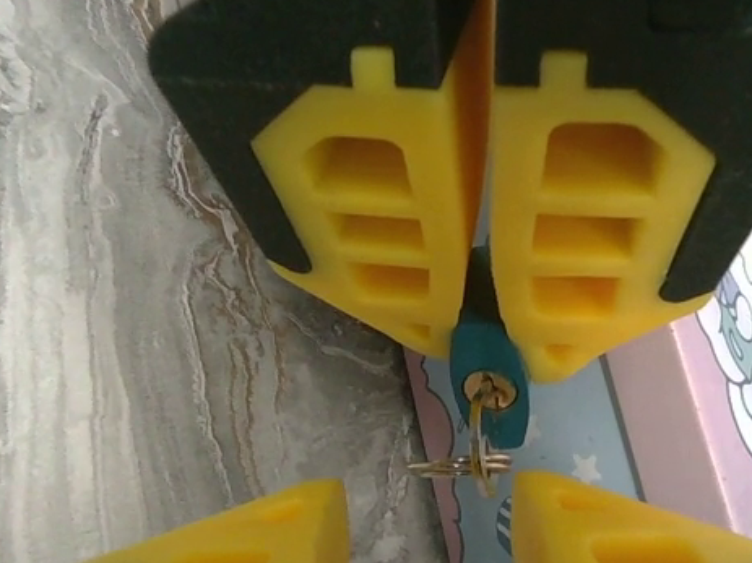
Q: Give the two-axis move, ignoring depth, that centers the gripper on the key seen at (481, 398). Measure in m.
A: Right: 0.008 m, then up: 0.014 m
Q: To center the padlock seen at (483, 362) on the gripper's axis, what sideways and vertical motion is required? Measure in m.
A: Right: 0.008 m, then up: 0.021 m
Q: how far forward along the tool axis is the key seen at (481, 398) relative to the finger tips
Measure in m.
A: 0.007 m
